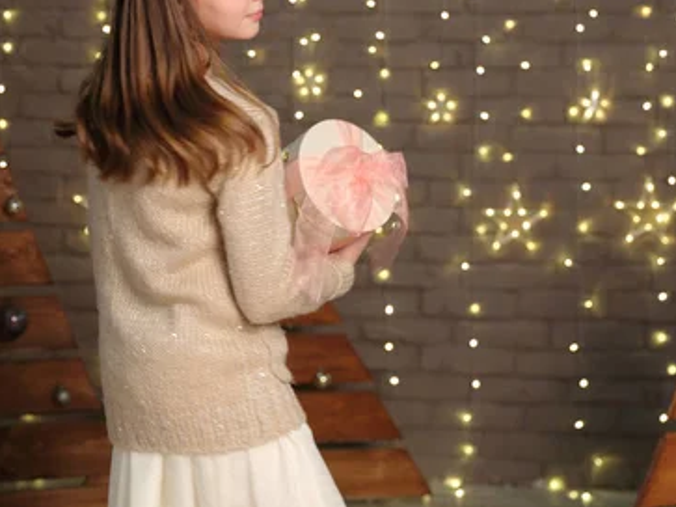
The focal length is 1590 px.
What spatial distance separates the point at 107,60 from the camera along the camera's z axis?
2.28m

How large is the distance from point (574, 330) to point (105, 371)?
2.32m

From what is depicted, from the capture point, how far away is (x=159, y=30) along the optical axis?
2.22m

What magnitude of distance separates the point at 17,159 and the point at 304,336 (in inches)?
38.5

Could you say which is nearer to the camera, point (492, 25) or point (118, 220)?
point (118, 220)

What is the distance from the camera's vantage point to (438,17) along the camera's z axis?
14.5 feet

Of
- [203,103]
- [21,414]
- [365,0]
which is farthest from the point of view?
[365,0]

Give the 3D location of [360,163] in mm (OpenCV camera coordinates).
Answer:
(32, -130, 2285)

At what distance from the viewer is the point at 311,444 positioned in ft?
7.70

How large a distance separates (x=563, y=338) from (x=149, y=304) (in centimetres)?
236

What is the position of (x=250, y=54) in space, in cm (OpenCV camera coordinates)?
(-24, -55, 442)

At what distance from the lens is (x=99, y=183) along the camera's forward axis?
2306 millimetres

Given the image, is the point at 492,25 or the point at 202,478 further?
the point at 492,25

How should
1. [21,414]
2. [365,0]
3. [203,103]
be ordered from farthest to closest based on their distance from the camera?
1. [365,0]
2. [21,414]
3. [203,103]

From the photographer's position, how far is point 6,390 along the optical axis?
3.62 meters

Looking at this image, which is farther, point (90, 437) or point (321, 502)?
point (90, 437)

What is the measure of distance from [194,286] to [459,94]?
90.5 inches

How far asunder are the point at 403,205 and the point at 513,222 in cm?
214

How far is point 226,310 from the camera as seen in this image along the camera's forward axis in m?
2.26

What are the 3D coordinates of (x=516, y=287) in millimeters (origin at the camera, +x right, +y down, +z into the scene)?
(497, 95, 4465)

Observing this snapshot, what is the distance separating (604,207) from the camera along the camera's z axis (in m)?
4.43

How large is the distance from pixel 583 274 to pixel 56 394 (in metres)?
1.57

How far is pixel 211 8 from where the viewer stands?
227 cm
